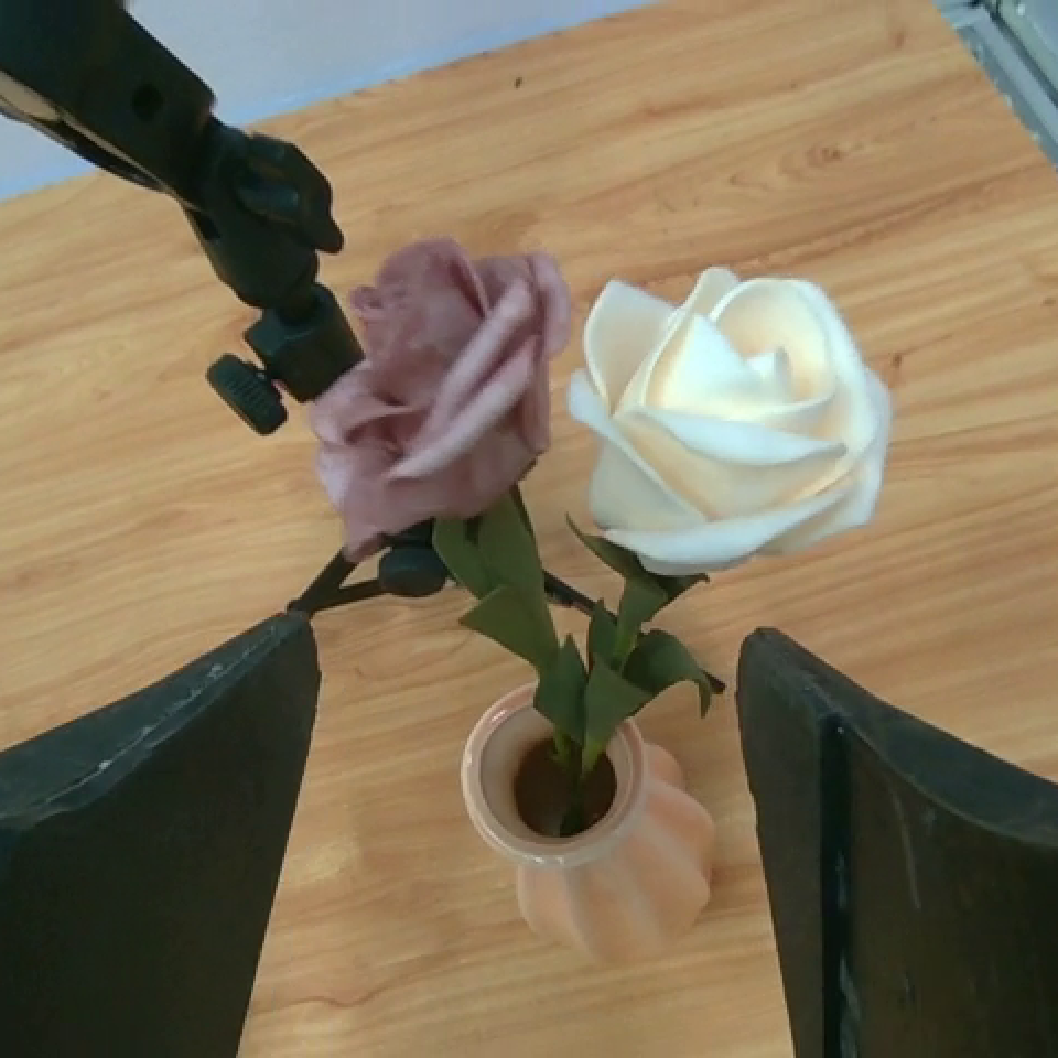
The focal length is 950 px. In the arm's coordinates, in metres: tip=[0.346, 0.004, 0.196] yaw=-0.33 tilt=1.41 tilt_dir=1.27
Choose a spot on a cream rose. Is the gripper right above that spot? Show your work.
Cream rose: at (730, 397)
Spot straight below the gripper: (576, 733)
Error right in the image ≈ 0.035 m
Error up in the image ≈ 0.012 m
Image right, in the arm's axes = (cos(yaw), sin(yaw)) = (cos(-0.33), sin(-0.33)) = (0.946, -0.324)
Image up, in the arm's axes = (-sin(yaw), cos(yaw)) = (0.324, 0.946)
Move = error right × image right + error up × image up = 0.035 × (0.946, -0.324) + 0.012 × (0.324, 0.946) = (0.037, 0.000) m
New position = tip + move = (0.346, 0.004) + (0.037, 0.000) = (0.383, 0.004) m
Length of the move = √(0.037² + 0.000²) = 0.037 m
Lined up (within 0.02 m)? 0.037 ≥ 0.02, so no
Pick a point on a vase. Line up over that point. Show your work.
Vase: at (613, 882)
Spot straight below the gripper: (576, 733)
Error right in the image ≈ 0.003 m
Error up in the image ≈ -0.023 m
Image right, in the arm's axes = (cos(yaw), sin(yaw)) = (cos(-0.33), sin(-0.33)) = (0.946, -0.324)
Image up, in the arm's axes = (-sin(yaw), cos(yaw)) = (0.324, 0.946)
Move = error right × image right + error up × image up = 0.003 × (0.946, -0.324) + (-0.023) × (0.324, 0.946) = (-0.005, -0.023) m
New position = tip + move = (0.346, 0.004) + (-0.005, -0.023) = (0.341, -0.019) m
Length of the move = √((-0.005)² + (-0.023)²) = 0.024 m
Already lined up (within 0.02 m)? 0.024 ≥ 0.02, so no
